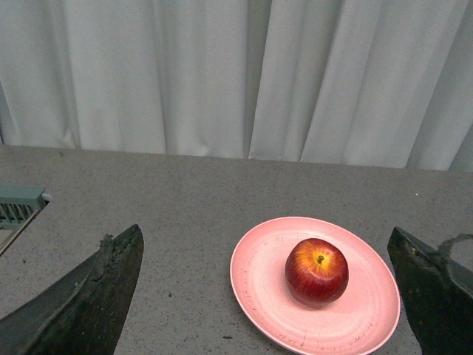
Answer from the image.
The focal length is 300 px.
Question: If the camera pans right, does the apple leave the frame earlier or later than whatever is at the centre right now?
Answer: later

Question: Where should a highlight box go to cover the plate at (357, 323), left or right?
Answer: right

Question: After mirroring the image top-to-bottom, is the apple on the left or right side?
Answer: right

